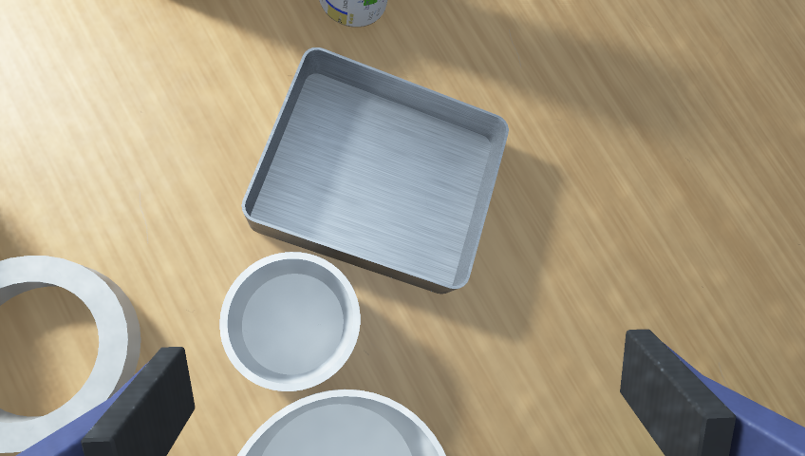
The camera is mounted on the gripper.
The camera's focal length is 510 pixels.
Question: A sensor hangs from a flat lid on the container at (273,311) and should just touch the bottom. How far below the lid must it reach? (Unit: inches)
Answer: 1.8 inches.

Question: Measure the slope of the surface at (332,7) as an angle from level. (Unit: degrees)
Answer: 90 deg.

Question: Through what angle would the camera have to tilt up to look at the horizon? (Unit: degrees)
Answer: 73 deg.

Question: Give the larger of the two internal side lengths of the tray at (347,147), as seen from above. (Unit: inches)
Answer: 5.8 inches.

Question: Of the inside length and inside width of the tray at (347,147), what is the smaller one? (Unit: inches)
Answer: 4.9 inches.

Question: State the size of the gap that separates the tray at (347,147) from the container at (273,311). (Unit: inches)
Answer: 0.4 inches.

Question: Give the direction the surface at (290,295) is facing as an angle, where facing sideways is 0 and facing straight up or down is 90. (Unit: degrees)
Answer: 90 deg.

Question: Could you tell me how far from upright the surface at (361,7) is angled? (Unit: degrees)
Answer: 0 deg.

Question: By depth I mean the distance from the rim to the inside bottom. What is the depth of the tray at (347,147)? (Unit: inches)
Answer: 1.2 inches.

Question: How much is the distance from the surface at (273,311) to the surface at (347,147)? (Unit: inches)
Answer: 5.0 inches.

